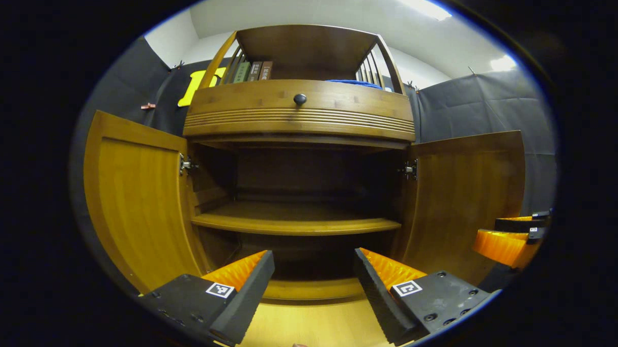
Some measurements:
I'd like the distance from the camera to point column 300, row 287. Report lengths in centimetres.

Roughly 20.7 centimetres.

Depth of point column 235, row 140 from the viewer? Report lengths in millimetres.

About 152 millimetres.

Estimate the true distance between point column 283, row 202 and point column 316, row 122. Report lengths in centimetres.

approx 21.5 centimetres

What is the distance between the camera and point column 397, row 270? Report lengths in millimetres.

Estimated at 82 millimetres.

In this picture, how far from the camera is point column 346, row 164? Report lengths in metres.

Around 0.341 metres.

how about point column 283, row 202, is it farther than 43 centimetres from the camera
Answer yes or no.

No

